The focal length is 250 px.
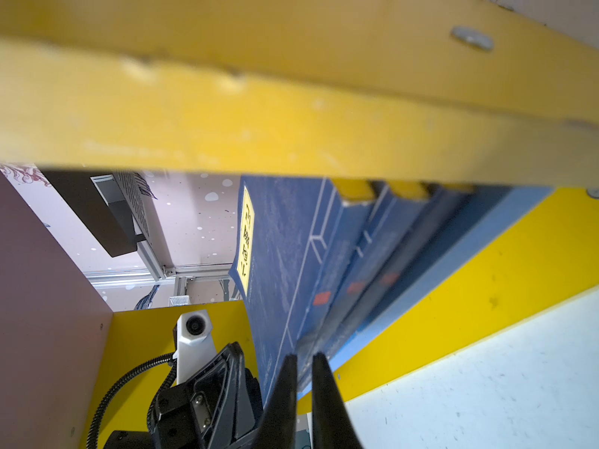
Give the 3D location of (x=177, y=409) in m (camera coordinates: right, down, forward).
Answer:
(-0.113, 0.161, 0.239)

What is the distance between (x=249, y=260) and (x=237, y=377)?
107mm

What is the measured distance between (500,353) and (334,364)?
5.90 inches

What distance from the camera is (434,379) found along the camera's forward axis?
25.3 centimetres

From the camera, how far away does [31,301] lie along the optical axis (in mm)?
271

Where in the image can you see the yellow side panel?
(296,128)

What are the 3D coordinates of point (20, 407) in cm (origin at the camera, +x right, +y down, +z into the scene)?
(-27.6, 16.9, 25.7)

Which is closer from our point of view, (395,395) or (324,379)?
(324,379)

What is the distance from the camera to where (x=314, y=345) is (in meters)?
0.103

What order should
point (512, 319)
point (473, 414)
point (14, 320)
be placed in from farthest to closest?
point (14, 320)
point (473, 414)
point (512, 319)

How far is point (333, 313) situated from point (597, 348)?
169 millimetres

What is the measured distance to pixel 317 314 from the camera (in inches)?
3.25

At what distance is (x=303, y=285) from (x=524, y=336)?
0.622 ft

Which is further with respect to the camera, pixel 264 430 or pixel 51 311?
pixel 51 311

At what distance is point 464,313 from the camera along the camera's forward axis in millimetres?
206

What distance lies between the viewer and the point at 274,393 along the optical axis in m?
0.074

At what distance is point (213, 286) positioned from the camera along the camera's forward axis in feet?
2.841

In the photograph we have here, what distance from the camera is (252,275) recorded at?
179mm
